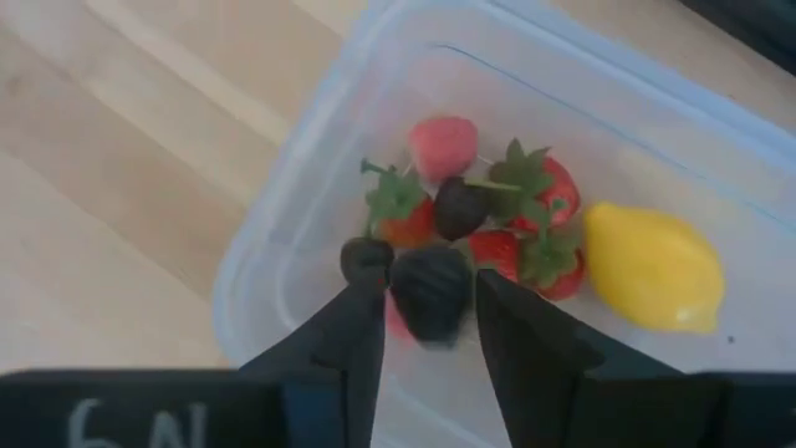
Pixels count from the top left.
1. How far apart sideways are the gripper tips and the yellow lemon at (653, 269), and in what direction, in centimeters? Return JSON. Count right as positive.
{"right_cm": 8.1}
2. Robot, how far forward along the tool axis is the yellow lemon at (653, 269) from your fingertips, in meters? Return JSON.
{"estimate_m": 0.033}
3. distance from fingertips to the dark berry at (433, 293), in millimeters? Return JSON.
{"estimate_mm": 2}
